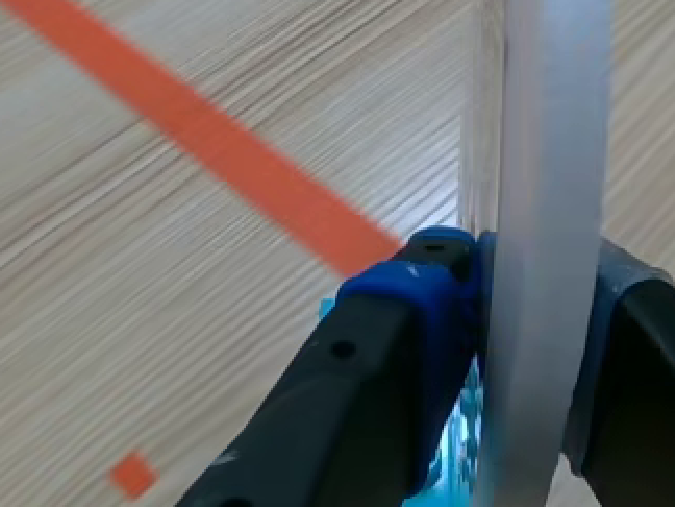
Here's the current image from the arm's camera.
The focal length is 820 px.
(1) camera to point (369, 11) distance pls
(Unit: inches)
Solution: about 12 inches
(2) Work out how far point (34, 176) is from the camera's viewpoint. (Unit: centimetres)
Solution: about 26 centimetres
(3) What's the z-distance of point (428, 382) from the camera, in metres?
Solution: about 0.14 metres
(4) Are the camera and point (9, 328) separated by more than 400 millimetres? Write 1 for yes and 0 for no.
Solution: 0
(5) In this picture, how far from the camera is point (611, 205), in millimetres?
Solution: about 233 millimetres
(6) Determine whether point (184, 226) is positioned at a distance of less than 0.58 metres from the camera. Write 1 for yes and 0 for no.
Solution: 1
